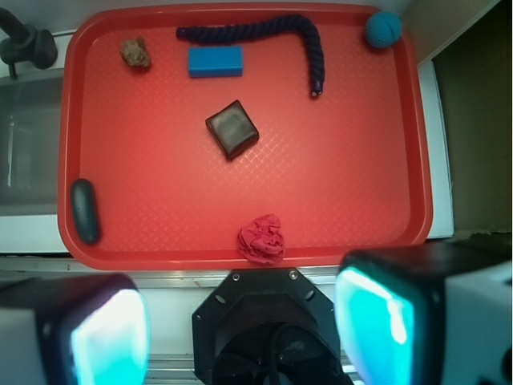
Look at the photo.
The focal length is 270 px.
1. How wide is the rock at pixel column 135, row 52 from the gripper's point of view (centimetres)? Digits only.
2.7
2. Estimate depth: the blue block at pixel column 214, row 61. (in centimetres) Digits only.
28.3
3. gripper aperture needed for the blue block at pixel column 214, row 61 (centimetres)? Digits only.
3.3
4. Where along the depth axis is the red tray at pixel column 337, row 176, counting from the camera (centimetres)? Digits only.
28.8
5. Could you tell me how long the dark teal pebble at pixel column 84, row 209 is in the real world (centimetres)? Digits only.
6.7
